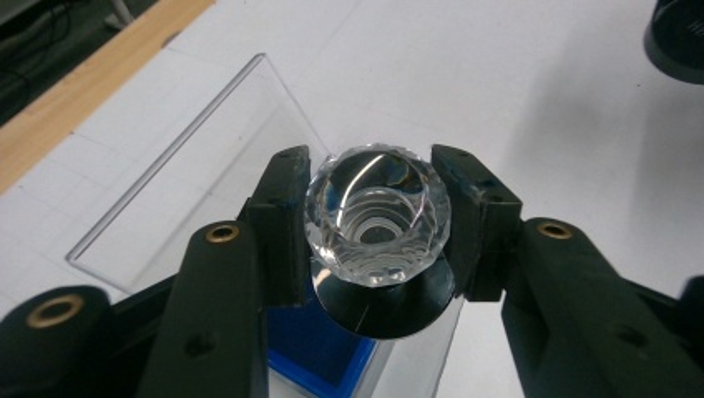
The point at (286, 372) is at a depth of 18.6 centimetres.
Measured from the camera, the closer of the point at (645, 80) and the point at (283, 340) is the point at (283, 340).
The distance from the camera to the point at (125, 48) is 38.9 centimetres.
The picture puts the point at (196, 110) at a depth of 30.9 centimetres.
In camera coordinates, the point at (425, 77) has a depth of 30.9 centimetres.
In this image, the depth of the point at (547, 113) is roughly 27.9 centimetres.
The estimated distance from the point at (425, 77) to the point at (125, 48) is 32.5 centimetres.
